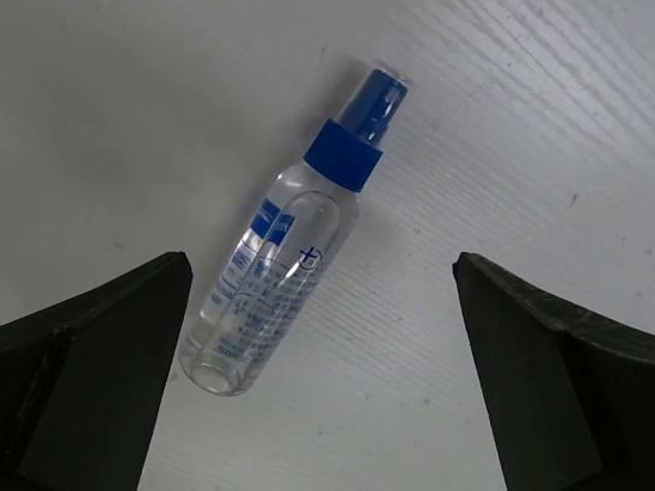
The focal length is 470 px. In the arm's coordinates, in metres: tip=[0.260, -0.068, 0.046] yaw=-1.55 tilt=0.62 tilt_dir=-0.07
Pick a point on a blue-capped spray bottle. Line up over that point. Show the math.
Blue-capped spray bottle: pixel (283, 276)
Where the gripper would land: (321, 250)
Gap right in the image: about -0.013 m
Gap up in the image: about -0.009 m
Image right, in the arm's axes = (cos(yaw), sin(yaw)) = (cos(-1.55), sin(-1.55)) = (0.021, -1.000)
Image up, in the arm's axes = (-sin(yaw), cos(yaw)) = (1.000, 0.021)
Move = gap right * image right + gap up * image up = -0.013 * (0.021, -1.000) + (-0.009) * (1.000, 0.021) = (-0.009, 0.013) m
Goal = tip + move = (0.260, -0.068) + (-0.009, 0.013) = (0.251, -0.055) m
Distance to move = sqrt((-0.009)^2 + 0.013^2) = 0.016 m
Lined up before moving (within 0.02 m)? 0.016 < 0.02, so yes
